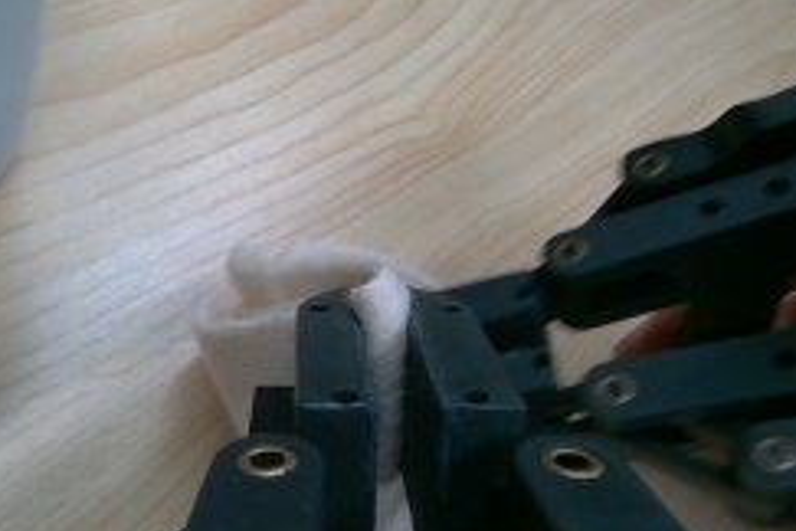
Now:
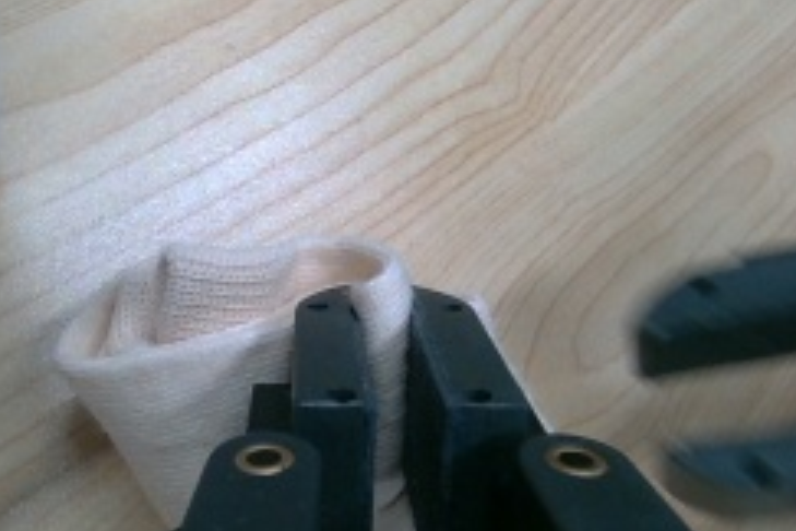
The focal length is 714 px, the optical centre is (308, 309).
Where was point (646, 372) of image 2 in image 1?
moved
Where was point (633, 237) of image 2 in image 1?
[535, 244]
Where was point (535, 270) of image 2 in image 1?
[455, 262]
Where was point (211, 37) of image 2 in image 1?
[196, 65]
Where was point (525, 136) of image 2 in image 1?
[449, 160]
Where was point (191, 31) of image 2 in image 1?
[181, 58]
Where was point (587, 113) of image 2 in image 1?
[500, 148]
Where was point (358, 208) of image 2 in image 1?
[313, 203]
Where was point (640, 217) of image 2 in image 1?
[541, 230]
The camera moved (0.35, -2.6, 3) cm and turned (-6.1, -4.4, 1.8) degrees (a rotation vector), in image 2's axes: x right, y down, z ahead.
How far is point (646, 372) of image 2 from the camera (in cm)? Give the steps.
Match in image 1: it moved, so can't triangulate
Estimated depth ≈ 11.9 cm
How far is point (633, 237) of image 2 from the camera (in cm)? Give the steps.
Match in image 1: (535, 244)
Lens distortion: small
With the camera's turn undone = (535, 244) rotated by (6.1, 4.4, -1.8) degrees = (598, 155)
Shift in y = 155 − 237 = -82 px
Pixels from centre = 155 − 309 = -154 px
Depth = (focal length × move down − pixels from centre × move ahead) ÷ shift = (714 × (-2.6) − (-154) × 3) ÷ (-82) = (-1856.4 − (-462)) ÷ (-82) = -1394.4 ÷ (-82) = 17.0 cm
